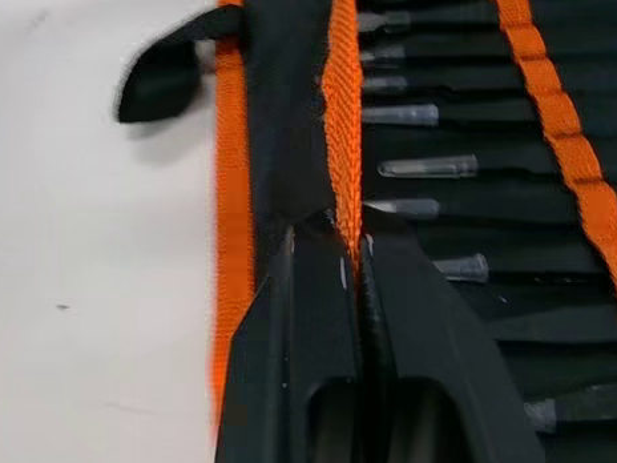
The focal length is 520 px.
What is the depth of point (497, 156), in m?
0.144
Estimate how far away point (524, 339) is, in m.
0.121
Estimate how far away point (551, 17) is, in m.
0.164
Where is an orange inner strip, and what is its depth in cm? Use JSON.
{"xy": [234, 232], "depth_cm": 14.2}
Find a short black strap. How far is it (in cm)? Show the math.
Pixel: (164, 77)
Endpoints: (131, 122), (218, 8)
Size in pixels = √((218 − 131)² + (122 − 8)²) = 143 px
Actual size ≈ 4.6 cm
Depth = focal length × actual size ÷ size in pixels = 520 × 4.6 ÷ 143 = 16.7 cm
